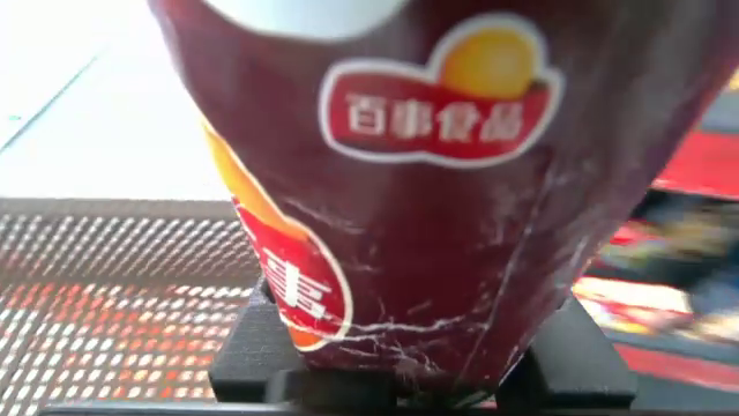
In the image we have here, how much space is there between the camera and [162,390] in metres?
0.268

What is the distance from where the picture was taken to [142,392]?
0.268m
